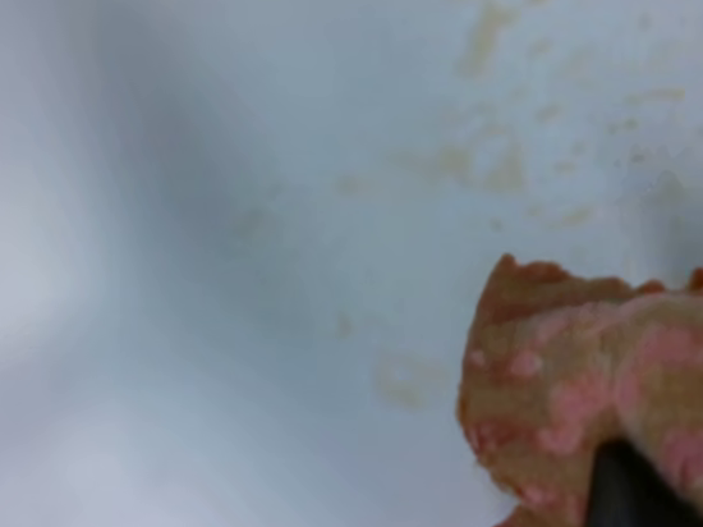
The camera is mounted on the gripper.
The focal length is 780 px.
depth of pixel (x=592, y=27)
19.0 cm

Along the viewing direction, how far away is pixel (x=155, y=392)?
21.6 cm

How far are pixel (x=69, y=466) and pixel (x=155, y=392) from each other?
3.5 cm

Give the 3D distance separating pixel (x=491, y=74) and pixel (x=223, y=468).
12.5 cm

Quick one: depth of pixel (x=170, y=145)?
21.9 cm

